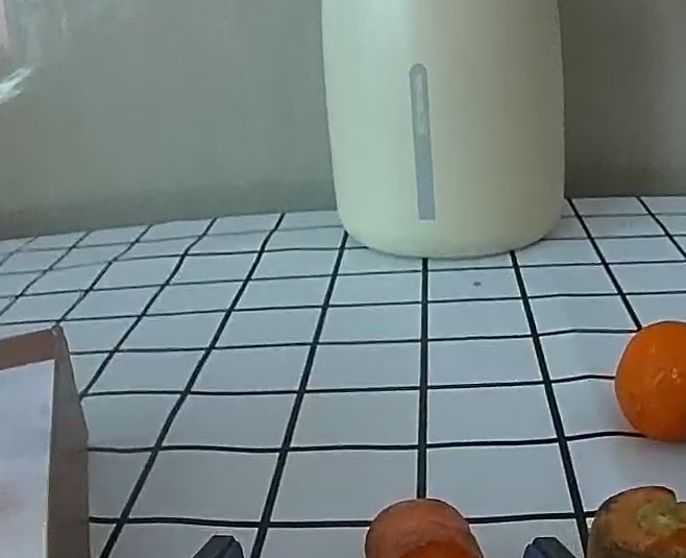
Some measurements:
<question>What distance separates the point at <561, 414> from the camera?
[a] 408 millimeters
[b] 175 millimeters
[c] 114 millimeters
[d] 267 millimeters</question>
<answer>[d]</answer>
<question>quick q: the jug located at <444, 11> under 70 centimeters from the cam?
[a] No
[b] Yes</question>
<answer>[b]</answer>
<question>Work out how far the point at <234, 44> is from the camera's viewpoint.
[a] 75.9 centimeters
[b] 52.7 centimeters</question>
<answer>[b]</answer>
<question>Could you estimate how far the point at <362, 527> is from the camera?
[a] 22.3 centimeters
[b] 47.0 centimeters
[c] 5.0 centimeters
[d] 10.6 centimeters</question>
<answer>[a]</answer>
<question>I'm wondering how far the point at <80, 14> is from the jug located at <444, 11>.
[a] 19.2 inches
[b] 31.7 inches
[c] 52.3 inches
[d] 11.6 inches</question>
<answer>[d]</answer>
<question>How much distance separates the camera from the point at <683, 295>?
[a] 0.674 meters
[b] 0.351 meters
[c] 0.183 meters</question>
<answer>[b]</answer>
